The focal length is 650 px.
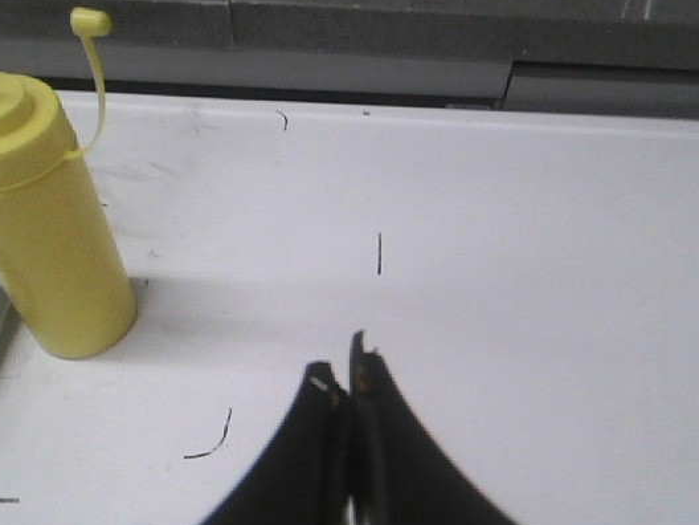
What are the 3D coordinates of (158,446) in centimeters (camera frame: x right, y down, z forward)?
(-10.6, 10.1, 36.5)

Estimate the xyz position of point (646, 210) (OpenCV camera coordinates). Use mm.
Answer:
(223, -40, 497)

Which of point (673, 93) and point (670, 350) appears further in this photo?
point (673, 93)

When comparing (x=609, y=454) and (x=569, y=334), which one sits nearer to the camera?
(x=609, y=454)

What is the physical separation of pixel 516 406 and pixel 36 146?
0.291m

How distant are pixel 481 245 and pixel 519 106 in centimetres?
17.2

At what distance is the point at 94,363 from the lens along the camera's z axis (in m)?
0.394

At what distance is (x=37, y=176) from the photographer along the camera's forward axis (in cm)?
28.6

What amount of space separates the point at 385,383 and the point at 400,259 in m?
0.358

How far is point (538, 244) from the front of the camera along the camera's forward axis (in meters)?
0.472

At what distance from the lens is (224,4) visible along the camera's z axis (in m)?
0.483

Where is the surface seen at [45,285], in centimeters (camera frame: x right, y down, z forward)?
(-15.7, 1.2, 33.6)

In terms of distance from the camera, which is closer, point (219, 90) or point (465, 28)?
point (465, 28)

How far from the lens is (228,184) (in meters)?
0.496

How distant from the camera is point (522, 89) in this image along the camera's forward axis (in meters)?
0.558

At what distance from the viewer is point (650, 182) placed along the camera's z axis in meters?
0.516

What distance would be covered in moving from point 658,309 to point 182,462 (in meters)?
0.315

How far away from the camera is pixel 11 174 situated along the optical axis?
0.277 metres

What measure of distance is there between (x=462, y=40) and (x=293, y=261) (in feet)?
0.722

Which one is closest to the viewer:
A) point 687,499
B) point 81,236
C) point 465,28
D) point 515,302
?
point 81,236

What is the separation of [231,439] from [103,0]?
0.337 meters

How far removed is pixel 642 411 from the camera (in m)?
0.391

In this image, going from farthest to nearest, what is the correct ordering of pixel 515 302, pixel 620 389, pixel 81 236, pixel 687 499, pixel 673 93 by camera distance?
pixel 673 93 → pixel 515 302 → pixel 620 389 → pixel 687 499 → pixel 81 236
